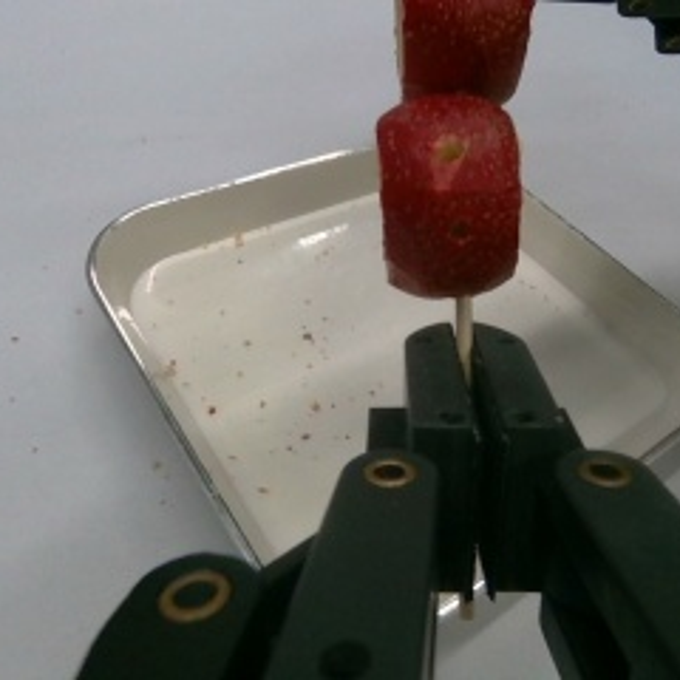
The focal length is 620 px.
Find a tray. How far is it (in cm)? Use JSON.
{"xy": [262, 318], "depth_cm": 19.1}
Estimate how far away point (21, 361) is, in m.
0.171
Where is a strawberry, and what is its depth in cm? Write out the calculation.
Location: (463, 35)
Edges: (400, 52), (525, 52)
Size in the image = 525 - 400 = 125 px
True size ≈ 1.7 cm
Distance = focal length · true size / size in the image = 620 · 1.7 / 125 = 8.4 cm
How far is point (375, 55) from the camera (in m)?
0.335
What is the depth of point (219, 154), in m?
0.251
